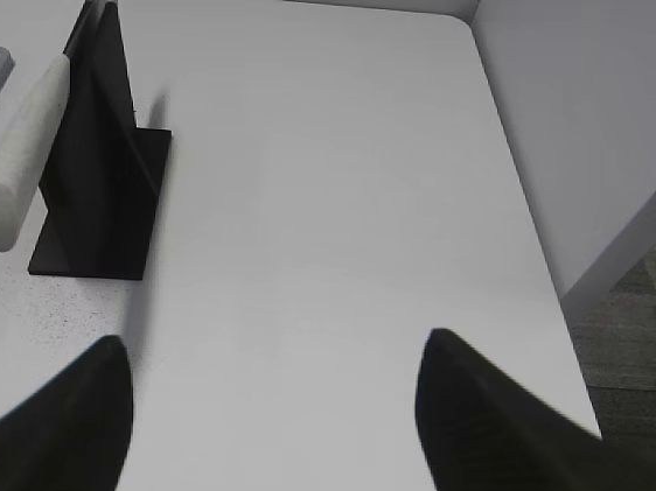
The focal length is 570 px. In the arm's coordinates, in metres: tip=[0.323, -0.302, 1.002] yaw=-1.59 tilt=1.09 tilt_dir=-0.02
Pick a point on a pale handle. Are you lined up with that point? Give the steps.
Pale handle: at (16, 168)
Spot straight below the gripper: below the picture
Error right in the picture: about -0.114 m
Error up in the picture: about 0.138 m
Picture right, in the arm's axes = (cos(yaw), sin(yaw)) = (cos(-1.59), sin(-1.59)) = (-0.019, -1.000)
Picture up, in the arm's axes = (-sin(yaw), cos(yaw)) = (1.000, -0.019)
Move = error right * picture right + error up * picture up = -0.114 * (-0.019, -1.000) + 0.138 * (1.000, -0.019) = (0.140, 0.111) m
Target = tip + move = (0.323, -0.302) + (0.140, 0.111) = (0.463, -0.191) m
Length of the move = sqrt(0.140^2 + 0.111^2) = 0.179 m
Lined up (within 0.02 m)? 0.179 >= 0.02, so no
